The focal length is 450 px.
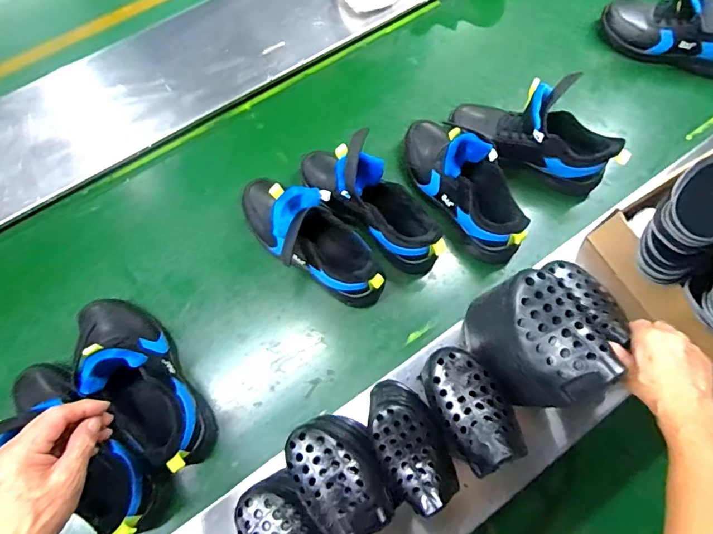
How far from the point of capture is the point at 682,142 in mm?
876

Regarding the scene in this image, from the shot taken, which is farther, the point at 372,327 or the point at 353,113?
the point at 353,113

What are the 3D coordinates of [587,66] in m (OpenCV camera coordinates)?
(0.481, -0.419, 0.929)

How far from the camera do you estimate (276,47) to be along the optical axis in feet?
2.860

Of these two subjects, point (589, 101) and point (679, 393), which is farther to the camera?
point (589, 101)

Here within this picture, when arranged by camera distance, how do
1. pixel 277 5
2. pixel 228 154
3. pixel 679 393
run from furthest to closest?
pixel 277 5
pixel 228 154
pixel 679 393

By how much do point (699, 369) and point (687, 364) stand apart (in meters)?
0.016

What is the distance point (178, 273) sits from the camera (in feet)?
2.506

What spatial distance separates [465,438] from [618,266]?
0.452 meters

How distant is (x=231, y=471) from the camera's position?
0.663m

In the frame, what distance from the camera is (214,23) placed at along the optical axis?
0.879 meters

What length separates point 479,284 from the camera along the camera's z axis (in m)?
0.792

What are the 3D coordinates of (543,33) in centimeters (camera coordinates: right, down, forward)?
(39.9, -50.0, 95.3)

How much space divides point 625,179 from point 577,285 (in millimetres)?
349

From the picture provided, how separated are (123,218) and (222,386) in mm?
357

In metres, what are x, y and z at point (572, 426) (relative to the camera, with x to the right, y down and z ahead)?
(0.336, 0.249, 0.694)

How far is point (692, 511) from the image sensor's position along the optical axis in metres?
0.358

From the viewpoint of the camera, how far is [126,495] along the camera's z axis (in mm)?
559

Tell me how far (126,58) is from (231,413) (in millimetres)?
703

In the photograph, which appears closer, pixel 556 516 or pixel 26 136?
pixel 26 136

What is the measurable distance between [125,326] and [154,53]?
0.551 meters

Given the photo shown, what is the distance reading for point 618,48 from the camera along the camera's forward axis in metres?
0.937

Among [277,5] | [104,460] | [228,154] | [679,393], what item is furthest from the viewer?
[277,5]
